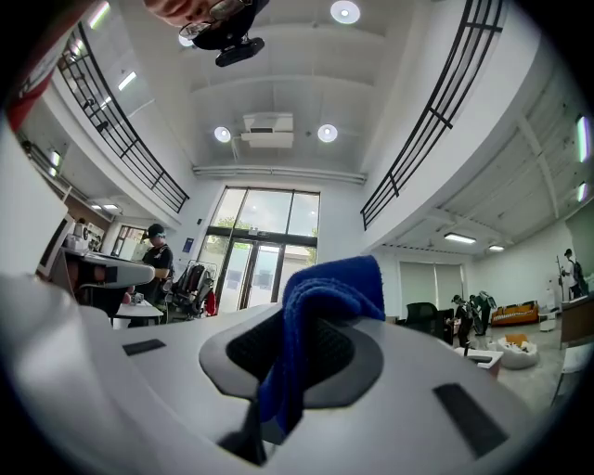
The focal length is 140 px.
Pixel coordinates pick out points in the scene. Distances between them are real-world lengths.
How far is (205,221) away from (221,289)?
7.482 ft

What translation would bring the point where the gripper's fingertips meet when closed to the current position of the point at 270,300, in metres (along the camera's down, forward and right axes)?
(1.717, 3.445, -0.742)

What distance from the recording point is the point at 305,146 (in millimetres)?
4474

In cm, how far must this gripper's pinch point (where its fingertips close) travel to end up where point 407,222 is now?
283.1

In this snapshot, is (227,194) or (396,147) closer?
(396,147)

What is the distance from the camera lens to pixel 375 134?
3.016m

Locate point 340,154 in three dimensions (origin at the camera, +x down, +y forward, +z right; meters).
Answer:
(-2.922, 4.542, 1.521)

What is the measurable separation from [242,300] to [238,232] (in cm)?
207.1

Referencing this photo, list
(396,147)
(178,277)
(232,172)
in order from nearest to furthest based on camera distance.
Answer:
(396,147) → (178,277) → (232,172)

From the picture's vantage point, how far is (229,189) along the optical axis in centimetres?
505.9

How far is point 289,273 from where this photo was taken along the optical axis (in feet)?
12.594

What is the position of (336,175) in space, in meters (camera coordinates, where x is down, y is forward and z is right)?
(-1.981, 4.376, 1.279)

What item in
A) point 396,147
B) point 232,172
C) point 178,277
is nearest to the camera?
point 396,147

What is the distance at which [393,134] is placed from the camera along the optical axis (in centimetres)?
251.9

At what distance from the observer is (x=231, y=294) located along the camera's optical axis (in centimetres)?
358.9

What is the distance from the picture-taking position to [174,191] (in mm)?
3880

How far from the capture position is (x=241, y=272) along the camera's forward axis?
3847mm

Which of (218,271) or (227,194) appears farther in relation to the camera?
(227,194)

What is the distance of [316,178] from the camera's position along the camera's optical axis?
15.117ft

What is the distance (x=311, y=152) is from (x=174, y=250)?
5850mm

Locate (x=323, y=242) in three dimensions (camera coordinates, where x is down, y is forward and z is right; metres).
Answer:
(0.215, 3.899, 0.715)

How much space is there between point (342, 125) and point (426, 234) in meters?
3.979

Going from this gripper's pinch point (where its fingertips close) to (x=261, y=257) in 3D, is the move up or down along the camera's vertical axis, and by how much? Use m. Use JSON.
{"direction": "down", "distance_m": 0.613}

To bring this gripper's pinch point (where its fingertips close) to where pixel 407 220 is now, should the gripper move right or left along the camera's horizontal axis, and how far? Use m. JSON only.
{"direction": "right", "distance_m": 1.920}

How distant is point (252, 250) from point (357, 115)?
5201 mm

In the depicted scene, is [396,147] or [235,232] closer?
[396,147]

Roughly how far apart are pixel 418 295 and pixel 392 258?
1.498 m
